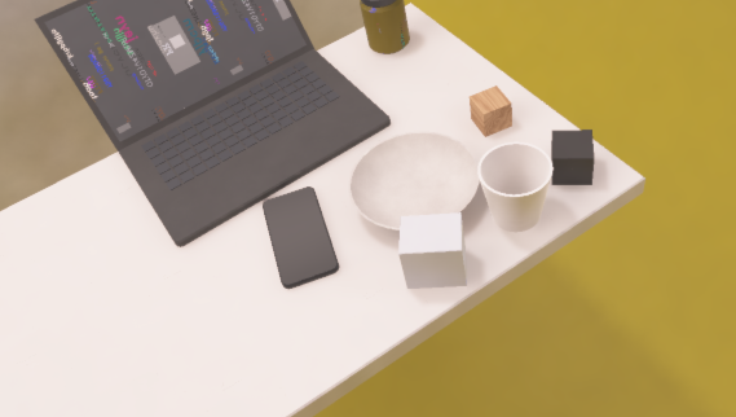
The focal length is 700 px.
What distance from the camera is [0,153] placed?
1.145m

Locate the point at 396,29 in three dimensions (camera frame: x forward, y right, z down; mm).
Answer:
(1020, 42, -262)

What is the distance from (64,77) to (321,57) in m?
0.408

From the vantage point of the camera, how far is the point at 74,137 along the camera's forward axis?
3.915 feet

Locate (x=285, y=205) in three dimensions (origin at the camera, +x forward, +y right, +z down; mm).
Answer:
(883, -103, -4)

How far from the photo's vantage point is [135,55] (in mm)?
993

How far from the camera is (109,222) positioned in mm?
932

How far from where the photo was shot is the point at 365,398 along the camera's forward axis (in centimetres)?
138.3

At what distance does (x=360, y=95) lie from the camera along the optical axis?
988 millimetres

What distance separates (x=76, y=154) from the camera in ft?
3.985

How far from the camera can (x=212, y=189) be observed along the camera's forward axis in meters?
0.918

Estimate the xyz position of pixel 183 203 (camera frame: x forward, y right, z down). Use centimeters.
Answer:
(91.1, -23.5, -0.6)

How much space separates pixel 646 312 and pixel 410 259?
0.846 m

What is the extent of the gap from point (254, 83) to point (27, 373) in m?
0.488

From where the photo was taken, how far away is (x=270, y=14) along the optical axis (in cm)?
104.9
